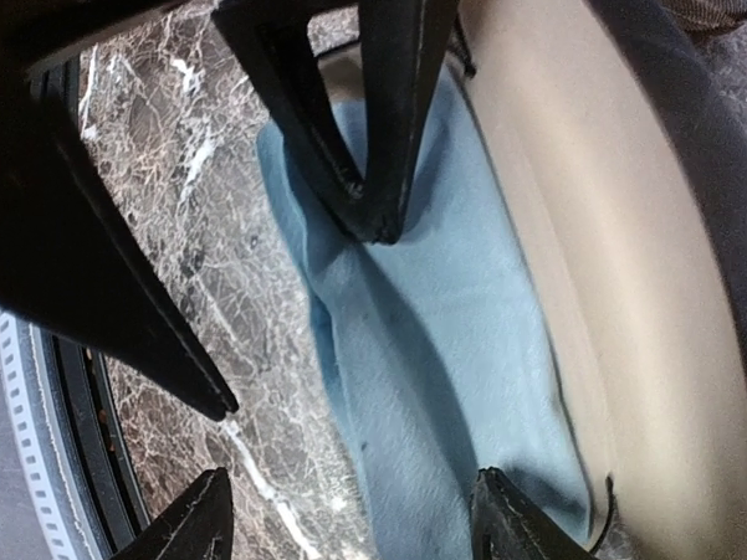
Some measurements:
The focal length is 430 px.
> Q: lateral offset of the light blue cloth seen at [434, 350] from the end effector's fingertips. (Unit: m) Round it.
Right: 0.02 m.
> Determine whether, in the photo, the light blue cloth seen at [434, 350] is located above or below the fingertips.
Above.
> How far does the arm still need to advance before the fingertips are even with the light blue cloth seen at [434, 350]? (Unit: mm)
28 mm.
